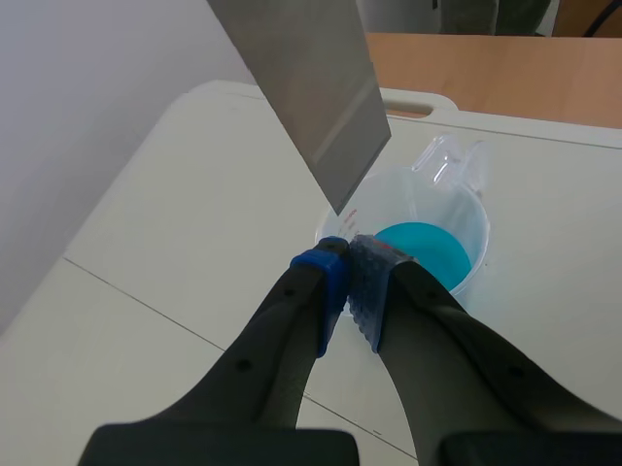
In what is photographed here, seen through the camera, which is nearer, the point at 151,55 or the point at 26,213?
the point at 26,213

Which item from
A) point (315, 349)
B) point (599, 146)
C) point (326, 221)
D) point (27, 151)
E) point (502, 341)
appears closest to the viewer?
point (502, 341)

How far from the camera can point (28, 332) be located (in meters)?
0.402

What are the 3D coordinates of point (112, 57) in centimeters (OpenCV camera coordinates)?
(-28.7, -26.0, 53.7)

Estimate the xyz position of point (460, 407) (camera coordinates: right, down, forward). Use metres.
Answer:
(0.028, 0.032, 0.072)

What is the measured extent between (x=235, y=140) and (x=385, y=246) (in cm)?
35.2

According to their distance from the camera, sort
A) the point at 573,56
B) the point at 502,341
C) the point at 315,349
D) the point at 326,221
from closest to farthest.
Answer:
the point at 502,341 < the point at 315,349 < the point at 326,221 < the point at 573,56

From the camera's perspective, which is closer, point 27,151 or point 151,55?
point 27,151

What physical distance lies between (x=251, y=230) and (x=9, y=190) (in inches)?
13.77

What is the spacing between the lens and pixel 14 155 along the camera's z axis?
1.552 feet

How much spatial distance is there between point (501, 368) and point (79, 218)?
625 millimetres

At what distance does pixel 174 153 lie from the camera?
45.6cm

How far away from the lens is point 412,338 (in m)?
0.091

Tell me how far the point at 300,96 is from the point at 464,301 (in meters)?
0.208

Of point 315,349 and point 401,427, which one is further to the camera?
point 401,427

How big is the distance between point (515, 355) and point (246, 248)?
11.98 inches

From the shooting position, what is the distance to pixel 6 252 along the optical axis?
0.495 metres

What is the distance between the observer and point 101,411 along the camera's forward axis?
1.077 feet

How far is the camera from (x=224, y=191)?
0.400 metres

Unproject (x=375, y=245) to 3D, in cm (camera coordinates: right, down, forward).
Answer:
(1.9, 0.1, 11.8)

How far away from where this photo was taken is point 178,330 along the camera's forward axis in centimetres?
34.0

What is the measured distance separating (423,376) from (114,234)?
16.69 inches

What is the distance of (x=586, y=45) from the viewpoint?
1.807ft
